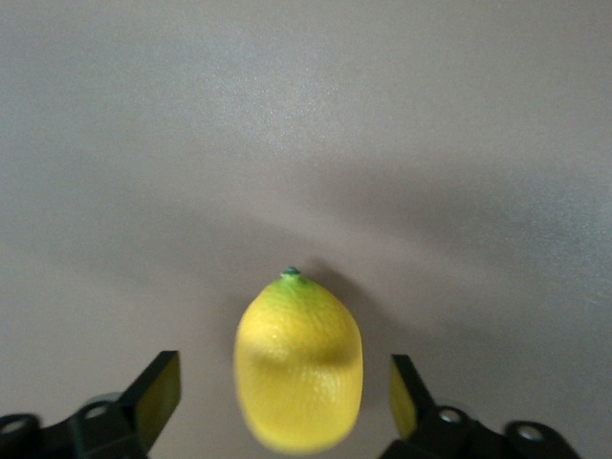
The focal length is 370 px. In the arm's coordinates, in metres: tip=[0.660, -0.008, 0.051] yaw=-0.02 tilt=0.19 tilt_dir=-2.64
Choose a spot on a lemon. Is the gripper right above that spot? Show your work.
Lemon: pixel (298, 363)
Going straight down, the gripper lands at: (285, 373)
Error right in the picture ≈ 0.009 m
Error up in the picture ≈ 0.013 m
Picture right, in the arm's axes = (cos(yaw), sin(yaw)) = (cos(-0.02), sin(-0.02)) = (1.000, -0.020)
Picture up, in the arm's axes = (-sin(yaw), cos(yaw)) = (0.020, 1.000)
Move = error right × picture right + error up × picture up = 0.009 × (1.000, -0.020) + 0.013 × (0.020, 1.000) = (0.009, 0.013) m
New position = tip + move = (0.660, -0.008) + (0.009, 0.013) = (0.669, 0.005) m
Length of the move = √(0.009² + 0.013²) = 0.016 m
Lined up (within 0.02 m)? 0.016 < 0.02, so yes
